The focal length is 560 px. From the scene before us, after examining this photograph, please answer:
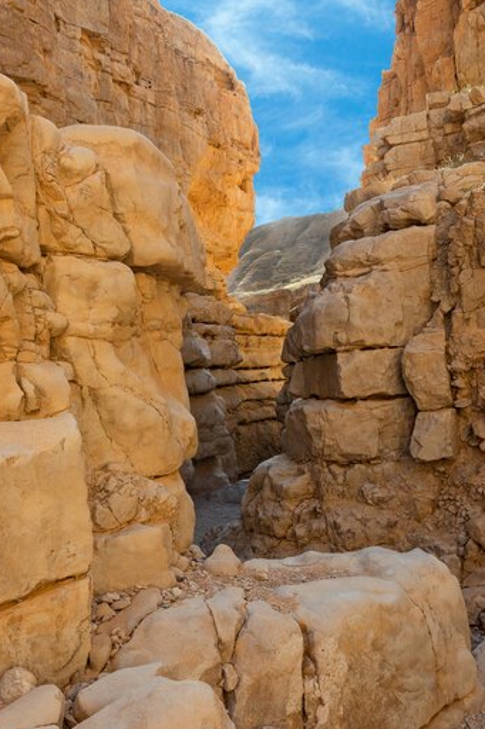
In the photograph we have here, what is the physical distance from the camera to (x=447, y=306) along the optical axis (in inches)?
394

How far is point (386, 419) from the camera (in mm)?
10321

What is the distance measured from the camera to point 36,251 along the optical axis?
5254mm

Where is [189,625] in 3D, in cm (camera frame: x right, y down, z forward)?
(-44, 219, 463)

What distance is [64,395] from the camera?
4.96 m

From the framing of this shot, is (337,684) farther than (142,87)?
No

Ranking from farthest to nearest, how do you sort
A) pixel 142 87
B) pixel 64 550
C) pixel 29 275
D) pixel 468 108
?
1. pixel 142 87
2. pixel 468 108
3. pixel 29 275
4. pixel 64 550

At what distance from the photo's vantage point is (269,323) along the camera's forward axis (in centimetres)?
2293

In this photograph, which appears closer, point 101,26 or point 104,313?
point 104,313

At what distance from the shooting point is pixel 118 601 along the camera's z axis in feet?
16.6

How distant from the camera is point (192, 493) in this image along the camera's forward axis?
16600mm

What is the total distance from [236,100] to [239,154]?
118 inches

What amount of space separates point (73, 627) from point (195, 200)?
28.1 meters

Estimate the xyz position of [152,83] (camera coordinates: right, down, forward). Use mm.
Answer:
(-4111, -12838, 26387)

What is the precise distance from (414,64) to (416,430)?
2125 centimetres

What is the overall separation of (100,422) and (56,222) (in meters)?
2.02

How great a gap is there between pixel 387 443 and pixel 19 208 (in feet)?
24.9

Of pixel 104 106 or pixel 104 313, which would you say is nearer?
pixel 104 313

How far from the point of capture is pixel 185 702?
340cm

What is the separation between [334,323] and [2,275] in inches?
271

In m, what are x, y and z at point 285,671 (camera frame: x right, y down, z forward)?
(0.35, 2.52, 4.54)

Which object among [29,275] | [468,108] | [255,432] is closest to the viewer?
[29,275]

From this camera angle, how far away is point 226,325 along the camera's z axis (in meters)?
20.9
